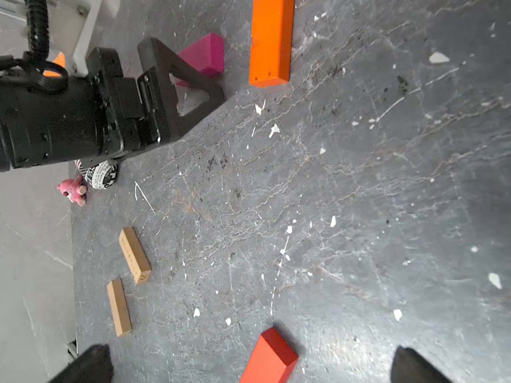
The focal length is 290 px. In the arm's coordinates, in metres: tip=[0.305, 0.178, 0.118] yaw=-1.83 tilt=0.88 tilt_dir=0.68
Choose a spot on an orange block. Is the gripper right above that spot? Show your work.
Orange block: pixel (272, 31)
Where the gripper would land: (383, 289)
Error right in the picture ≈ -0.071 m
Error up in the picture ≈ 0.161 m
Picture right, in the arm's axes = (cos(yaw), sin(yaw)) = (cos(-1.83), sin(-1.83)) = (-0.256, -0.967)
Picture up, in the arm's axes = (-sin(yaw), cos(yaw)) = (0.967, -0.256)
Move = error right * picture right + error up * picture up = -0.071 * (-0.256, -0.967) + 0.161 * (0.967, -0.256) = (0.174, 0.027) m
Goal = tip + move = (0.305, 0.178) + (0.174, 0.027) = (0.479, 0.205) m
Distance to move = sqrt(0.174^2 + 0.027^2) = 0.176 m
Lined up (within 0.02 m)? 0.176 >= 0.02, so no
